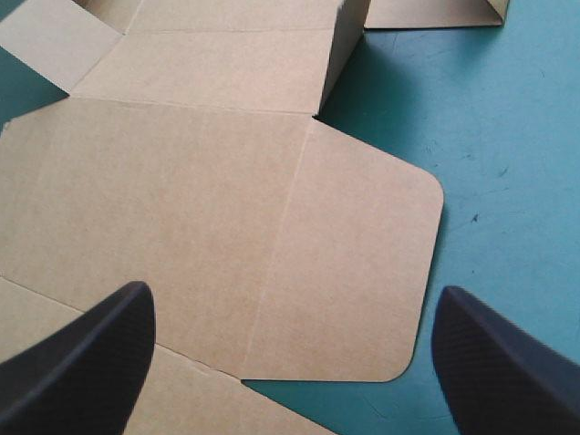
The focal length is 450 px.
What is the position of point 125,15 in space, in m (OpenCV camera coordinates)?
(-0.184, -0.227, 0.498)

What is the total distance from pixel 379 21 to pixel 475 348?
1.024ft

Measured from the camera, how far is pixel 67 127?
450 mm

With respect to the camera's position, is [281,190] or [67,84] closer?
[281,190]

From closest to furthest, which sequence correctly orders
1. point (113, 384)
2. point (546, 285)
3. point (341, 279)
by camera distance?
point (113, 384) < point (546, 285) < point (341, 279)

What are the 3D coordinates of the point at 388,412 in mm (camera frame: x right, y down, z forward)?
(53, 105, 250)

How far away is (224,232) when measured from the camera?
0.333 metres

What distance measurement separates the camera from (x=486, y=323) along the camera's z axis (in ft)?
0.324

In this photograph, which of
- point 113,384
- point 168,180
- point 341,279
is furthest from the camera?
point 168,180

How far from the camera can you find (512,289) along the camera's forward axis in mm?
249

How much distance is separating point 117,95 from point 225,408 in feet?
1.025

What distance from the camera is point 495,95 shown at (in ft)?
0.957

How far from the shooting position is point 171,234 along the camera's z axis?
351 mm

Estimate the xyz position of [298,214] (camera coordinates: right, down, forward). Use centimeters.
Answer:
(0.6, -0.2, 31.4)

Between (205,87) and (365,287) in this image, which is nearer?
(365,287)

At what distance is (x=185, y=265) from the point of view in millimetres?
335

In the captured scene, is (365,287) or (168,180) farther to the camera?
(168,180)

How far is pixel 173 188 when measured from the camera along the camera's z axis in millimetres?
368

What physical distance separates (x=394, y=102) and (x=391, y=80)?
1.9 cm

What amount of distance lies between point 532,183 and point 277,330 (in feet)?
0.578

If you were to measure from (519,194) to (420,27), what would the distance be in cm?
15.1

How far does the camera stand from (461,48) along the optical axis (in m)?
0.314

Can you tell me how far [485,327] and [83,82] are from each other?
48.4 cm
